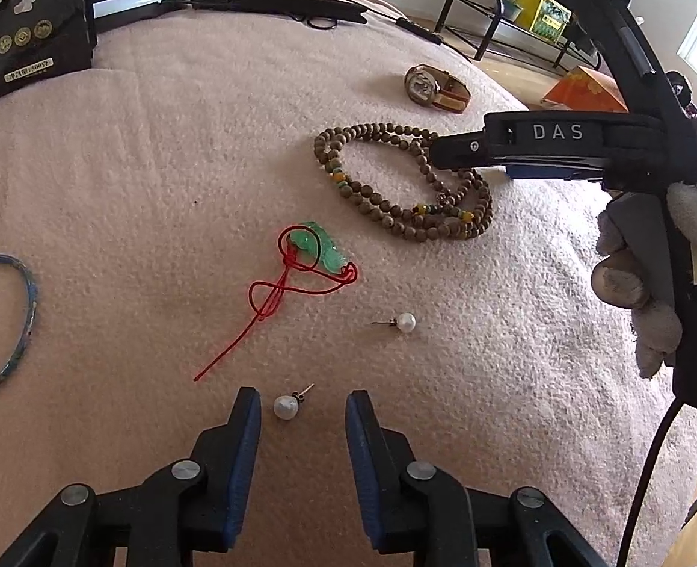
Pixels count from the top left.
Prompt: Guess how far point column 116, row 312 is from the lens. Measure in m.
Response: Estimated at 0.126 m.

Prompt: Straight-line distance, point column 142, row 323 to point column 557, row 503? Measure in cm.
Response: Just about 20.6 cm.

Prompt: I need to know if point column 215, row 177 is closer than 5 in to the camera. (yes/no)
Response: no

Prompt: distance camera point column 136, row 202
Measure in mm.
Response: 156 mm from the camera.

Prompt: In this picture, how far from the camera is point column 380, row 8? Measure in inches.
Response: The depth is 18.4 in.

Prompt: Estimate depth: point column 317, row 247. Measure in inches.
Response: Around 6.7 in.

